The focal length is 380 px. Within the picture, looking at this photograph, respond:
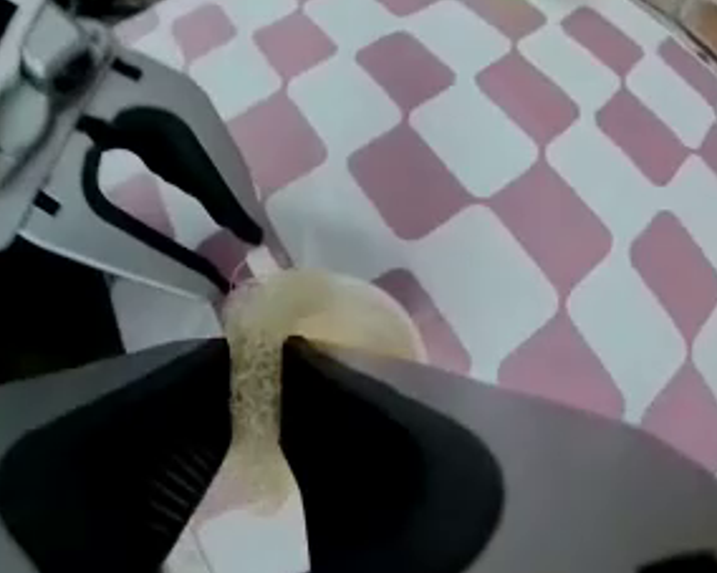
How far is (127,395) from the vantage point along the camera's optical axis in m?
0.07

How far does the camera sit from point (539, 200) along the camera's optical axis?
11.30 inches

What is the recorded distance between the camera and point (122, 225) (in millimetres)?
142

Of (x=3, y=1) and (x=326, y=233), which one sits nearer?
(x=3, y=1)

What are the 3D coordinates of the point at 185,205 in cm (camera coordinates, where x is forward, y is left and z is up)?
(28.3, 13.8, 6.0)

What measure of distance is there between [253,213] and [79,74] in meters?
0.11

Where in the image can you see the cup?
[329,319]

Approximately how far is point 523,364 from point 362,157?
0.611ft

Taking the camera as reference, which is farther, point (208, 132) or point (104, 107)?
point (208, 132)

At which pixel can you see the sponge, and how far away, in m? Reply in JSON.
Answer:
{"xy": [253, 422], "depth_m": 0.124}

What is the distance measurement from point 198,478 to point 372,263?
195 mm

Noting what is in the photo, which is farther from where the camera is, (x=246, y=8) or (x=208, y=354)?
(x=246, y=8)

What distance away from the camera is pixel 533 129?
0.30 m

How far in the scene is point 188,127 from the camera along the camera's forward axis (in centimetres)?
15.3

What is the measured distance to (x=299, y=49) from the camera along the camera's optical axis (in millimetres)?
316

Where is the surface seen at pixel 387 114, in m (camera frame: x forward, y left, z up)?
(0.301, -0.029, 0.139)

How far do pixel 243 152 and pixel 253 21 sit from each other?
17.1cm

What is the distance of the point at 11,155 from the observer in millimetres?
95

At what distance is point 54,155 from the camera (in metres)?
0.11
